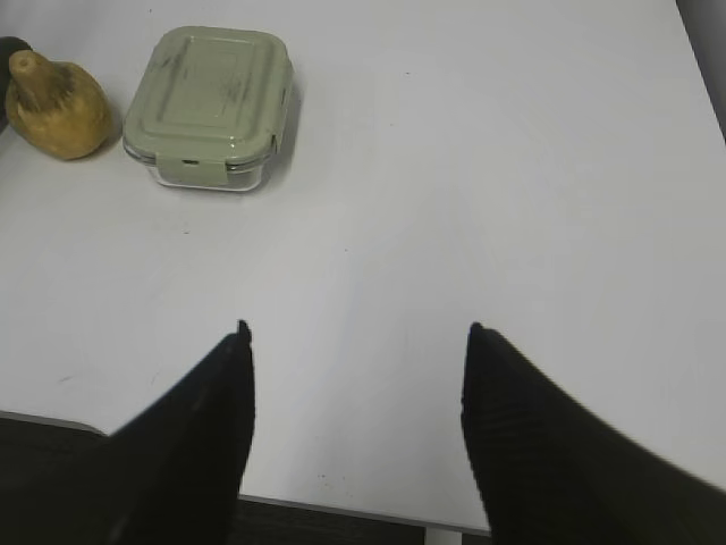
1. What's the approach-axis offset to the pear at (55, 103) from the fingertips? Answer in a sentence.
Ignoring sideways offset, the pear at (55, 103) is ahead of the fingertips along the approach axis by 29.8 centimetres.
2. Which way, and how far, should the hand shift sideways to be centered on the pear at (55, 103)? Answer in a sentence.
The sideways correction needed to align the end effector with the pear at (55, 103) is 20.3 centimetres left.
